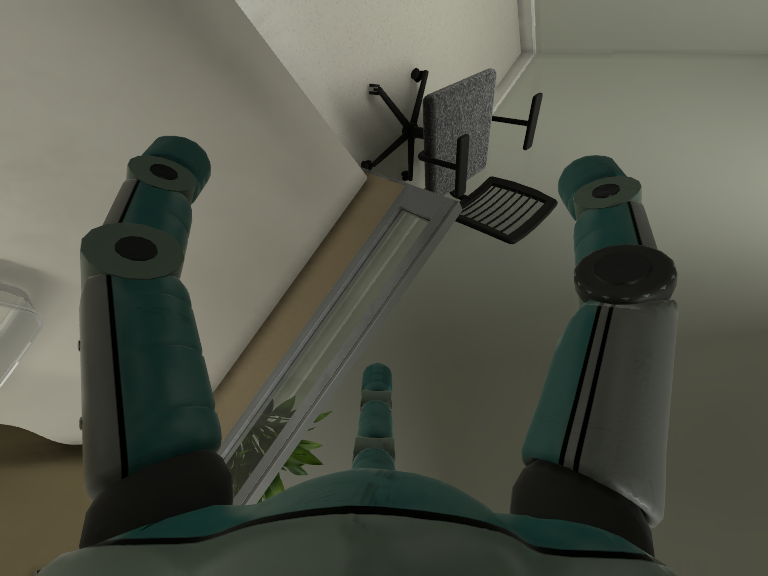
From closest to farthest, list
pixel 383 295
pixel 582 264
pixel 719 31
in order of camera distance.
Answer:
1. pixel 582 264
2. pixel 383 295
3. pixel 719 31

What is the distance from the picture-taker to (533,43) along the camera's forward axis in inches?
77.08

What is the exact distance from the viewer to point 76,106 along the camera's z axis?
1.102 feet

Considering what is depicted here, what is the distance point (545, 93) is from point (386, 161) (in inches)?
44.35

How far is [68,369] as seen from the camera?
1.461 feet

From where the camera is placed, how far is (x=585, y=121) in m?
1.674

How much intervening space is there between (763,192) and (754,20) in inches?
31.80

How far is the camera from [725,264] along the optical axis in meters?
1.185

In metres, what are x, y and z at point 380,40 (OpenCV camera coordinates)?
(-0.016, -1.098, 1.329)

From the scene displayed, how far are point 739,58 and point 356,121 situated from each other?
185.6 centimetres

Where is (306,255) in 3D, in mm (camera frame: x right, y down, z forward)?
(-169, -71, 651)

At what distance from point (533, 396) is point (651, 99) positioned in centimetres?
164.3

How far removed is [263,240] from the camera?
566mm

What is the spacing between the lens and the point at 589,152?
1.599 metres

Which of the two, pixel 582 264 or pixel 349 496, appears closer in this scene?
pixel 349 496

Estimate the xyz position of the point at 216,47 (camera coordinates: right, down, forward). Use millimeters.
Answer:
(-221, -317, 394)

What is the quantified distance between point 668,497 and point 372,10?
2.151 m

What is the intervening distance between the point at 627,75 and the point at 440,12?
1.101 metres

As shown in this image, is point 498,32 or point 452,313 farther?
point 498,32

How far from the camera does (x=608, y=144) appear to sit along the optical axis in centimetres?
156.8

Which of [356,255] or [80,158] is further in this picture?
[356,255]

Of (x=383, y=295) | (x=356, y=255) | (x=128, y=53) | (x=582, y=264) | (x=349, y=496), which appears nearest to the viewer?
(x=349, y=496)

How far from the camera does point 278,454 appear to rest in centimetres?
52.1
